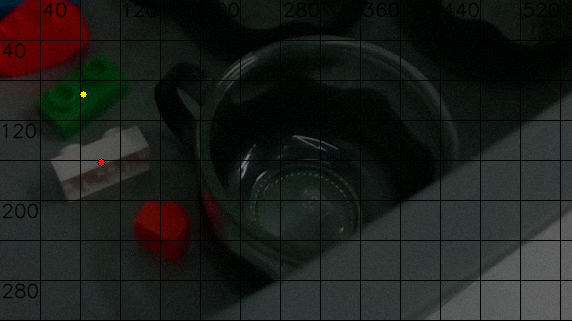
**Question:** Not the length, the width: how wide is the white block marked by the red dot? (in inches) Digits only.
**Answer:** 0.7

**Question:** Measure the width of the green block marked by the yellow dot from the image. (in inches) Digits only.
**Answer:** 0.7

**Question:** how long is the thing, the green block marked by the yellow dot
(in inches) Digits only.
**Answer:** 1.3

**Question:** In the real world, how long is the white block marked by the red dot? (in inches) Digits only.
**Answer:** 1.3

